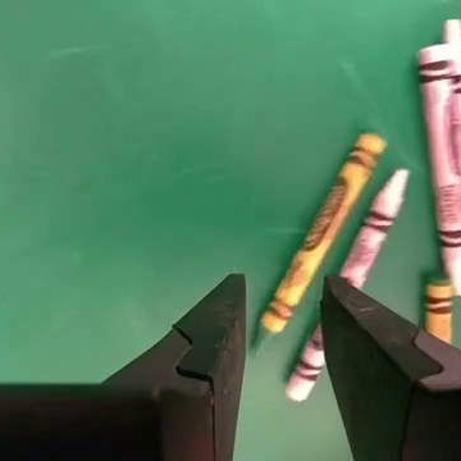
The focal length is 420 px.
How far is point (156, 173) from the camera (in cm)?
14.4
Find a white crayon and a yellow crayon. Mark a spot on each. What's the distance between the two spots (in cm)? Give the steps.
White crayon: at (436, 55), depth ≈ 14.4 cm
Yellow crayon: at (355, 172), depth ≈ 14.8 cm
Gap across the image ≈ 4.8 cm
Depth gap = 14.8 - 14.4 = 0.4 cm
Total distance = √(gap across the image² + depth gap²) = √(4.8² + 0.4²) = 4.8 cm
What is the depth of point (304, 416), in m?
0.165
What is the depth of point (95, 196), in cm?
14.3
